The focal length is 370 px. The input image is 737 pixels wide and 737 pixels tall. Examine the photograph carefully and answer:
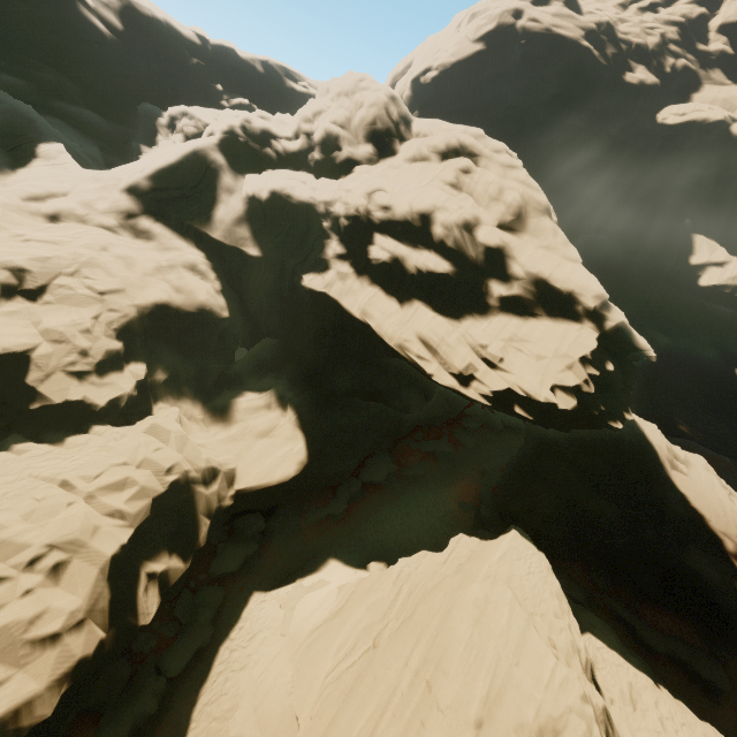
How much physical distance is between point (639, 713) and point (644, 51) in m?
83.8

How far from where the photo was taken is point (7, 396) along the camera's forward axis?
15711mm

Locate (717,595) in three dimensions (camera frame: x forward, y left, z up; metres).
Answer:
(21.73, -20.61, -13.41)

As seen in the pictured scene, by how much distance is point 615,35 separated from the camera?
190 feet

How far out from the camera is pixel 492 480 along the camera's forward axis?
33.6 meters

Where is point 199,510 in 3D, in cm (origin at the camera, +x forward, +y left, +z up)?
(1806, 827, -697)

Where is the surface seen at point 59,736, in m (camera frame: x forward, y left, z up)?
(12.68, 10.64, -12.66)

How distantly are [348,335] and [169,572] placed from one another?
54.1 feet

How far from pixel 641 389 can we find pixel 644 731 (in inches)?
1731

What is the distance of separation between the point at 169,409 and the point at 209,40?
5600 cm

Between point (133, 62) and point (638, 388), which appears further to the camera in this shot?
point (638, 388)

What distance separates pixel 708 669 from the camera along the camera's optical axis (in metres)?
21.2

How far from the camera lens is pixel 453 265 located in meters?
22.7

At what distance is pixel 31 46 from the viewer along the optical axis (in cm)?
3366

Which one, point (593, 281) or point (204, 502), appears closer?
point (204, 502)

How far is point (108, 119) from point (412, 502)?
50763 millimetres

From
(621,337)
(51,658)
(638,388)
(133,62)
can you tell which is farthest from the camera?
(638,388)

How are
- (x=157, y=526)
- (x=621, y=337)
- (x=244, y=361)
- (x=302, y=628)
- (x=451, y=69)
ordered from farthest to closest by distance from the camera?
(x=451, y=69) > (x=244, y=361) > (x=621, y=337) > (x=302, y=628) > (x=157, y=526)

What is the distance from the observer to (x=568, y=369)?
1972 cm

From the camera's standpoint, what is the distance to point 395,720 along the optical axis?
483 inches

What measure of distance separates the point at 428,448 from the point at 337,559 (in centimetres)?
1593

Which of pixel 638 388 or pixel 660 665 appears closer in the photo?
pixel 660 665

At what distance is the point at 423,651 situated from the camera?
1316 cm
